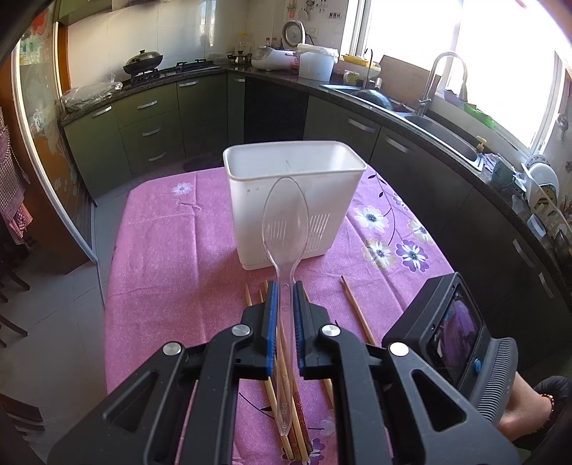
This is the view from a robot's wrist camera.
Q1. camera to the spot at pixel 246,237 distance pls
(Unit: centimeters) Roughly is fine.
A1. Approximately 24cm.

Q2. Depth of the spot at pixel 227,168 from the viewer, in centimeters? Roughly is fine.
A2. 19cm from the camera.

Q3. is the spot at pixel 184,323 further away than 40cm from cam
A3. No

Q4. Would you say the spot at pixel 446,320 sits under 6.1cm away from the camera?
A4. No

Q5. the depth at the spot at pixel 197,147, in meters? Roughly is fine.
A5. Its depth is about 1.63m.

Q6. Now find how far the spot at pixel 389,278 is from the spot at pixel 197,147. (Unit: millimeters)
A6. My estimate is 1769mm.

